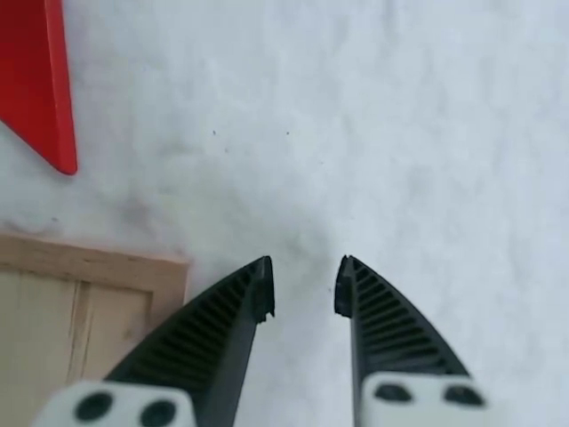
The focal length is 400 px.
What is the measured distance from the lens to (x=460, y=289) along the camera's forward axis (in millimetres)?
136

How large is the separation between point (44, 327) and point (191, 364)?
0.243ft

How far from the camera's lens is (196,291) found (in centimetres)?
13.1

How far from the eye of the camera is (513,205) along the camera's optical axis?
133 millimetres

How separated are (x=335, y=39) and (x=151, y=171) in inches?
2.77

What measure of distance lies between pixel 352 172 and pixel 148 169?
64 millimetres

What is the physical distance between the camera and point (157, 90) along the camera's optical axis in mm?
123

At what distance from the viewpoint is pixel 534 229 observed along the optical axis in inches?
5.30

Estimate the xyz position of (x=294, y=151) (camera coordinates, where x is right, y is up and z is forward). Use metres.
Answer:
(0.000, 0.020, 0.127)

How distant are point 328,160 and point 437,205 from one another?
3.9 cm

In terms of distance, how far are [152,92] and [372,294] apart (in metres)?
0.09

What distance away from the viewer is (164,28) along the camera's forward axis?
122mm

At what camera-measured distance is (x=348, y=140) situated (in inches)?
5.04

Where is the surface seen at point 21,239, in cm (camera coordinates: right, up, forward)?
(-8.4, -0.8, 12.3)

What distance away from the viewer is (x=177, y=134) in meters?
0.12

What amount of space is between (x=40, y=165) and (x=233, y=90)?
64mm

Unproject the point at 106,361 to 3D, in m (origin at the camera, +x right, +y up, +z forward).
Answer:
(-0.062, -0.048, 0.132)

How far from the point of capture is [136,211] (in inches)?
5.00
